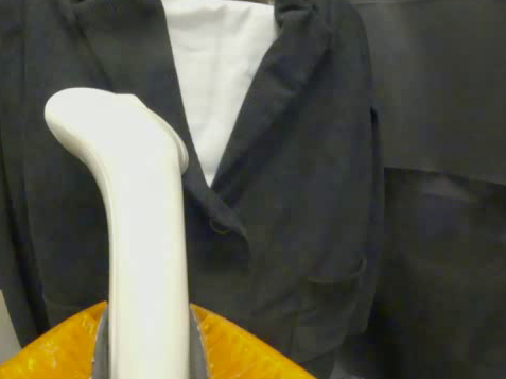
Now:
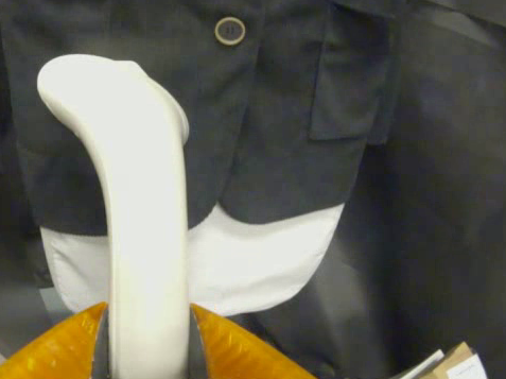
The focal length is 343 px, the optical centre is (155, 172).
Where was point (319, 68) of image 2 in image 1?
[298, 326]
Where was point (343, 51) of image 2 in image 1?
[319, 307]
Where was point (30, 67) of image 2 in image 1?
hidden
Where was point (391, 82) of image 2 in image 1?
[370, 292]
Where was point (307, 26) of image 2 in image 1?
[287, 302]
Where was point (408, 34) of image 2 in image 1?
[397, 203]
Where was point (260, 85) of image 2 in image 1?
hidden
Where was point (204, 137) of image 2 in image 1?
out of view
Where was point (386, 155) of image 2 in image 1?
[383, 309]
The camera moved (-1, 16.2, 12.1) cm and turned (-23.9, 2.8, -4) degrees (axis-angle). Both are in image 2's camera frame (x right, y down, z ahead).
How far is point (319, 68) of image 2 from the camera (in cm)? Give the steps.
In image 1: (298, 326)
Lens distortion: too large to triangulate
Depth ≈ 26.0 cm
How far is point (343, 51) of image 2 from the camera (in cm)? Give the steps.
In image 1: (319, 307)
Lens distortion: too large to triangulate
Depth ≈ 25.6 cm
